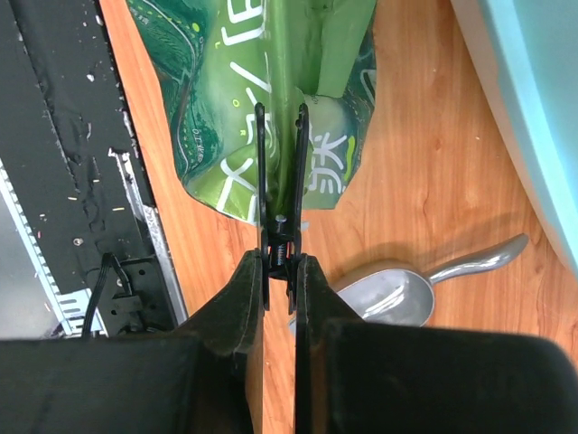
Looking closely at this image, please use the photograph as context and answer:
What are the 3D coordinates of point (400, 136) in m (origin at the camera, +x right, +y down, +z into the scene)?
(0.099, -0.072, 0.345)

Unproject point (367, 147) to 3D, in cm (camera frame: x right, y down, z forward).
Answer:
(6.9, -6.2, 34.7)

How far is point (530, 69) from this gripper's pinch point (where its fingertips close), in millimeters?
206

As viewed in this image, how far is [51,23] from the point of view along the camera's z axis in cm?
29.0

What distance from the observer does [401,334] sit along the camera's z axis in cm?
3.4

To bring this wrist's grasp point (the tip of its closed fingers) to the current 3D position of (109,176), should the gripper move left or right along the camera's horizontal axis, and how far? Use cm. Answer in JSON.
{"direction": "left", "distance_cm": 14.9}

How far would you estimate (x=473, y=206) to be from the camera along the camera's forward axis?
0.376m

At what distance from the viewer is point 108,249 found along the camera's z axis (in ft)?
1.192

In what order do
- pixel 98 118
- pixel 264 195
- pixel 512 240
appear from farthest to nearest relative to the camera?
pixel 512 240 > pixel 98 118 > pixel 264 195

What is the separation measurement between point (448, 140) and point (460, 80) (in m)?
0.052

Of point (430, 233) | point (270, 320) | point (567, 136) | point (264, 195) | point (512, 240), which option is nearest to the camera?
point (270, 320)

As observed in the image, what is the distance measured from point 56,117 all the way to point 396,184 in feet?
0.990

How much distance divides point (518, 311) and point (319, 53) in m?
0.393

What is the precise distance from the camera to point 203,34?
7.08 inches

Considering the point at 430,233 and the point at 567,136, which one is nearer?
the point at 567,136

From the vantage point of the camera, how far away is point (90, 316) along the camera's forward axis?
1.259ft

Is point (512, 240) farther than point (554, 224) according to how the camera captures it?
Yes

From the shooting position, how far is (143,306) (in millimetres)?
390

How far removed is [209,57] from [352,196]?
0.219 meters

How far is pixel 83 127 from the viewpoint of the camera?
321mm

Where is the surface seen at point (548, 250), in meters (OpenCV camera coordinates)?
(0.266, 0.034, 0.401)

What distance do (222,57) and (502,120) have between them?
0.795 ft

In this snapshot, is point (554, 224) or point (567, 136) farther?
point (554, 224)

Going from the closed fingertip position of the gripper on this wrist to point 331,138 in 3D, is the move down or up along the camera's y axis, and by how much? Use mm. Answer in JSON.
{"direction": "up", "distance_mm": 55}

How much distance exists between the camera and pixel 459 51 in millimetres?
321

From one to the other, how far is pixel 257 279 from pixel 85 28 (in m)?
0.287

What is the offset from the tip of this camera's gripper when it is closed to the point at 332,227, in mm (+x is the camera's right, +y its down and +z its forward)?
(52, -7, 225)
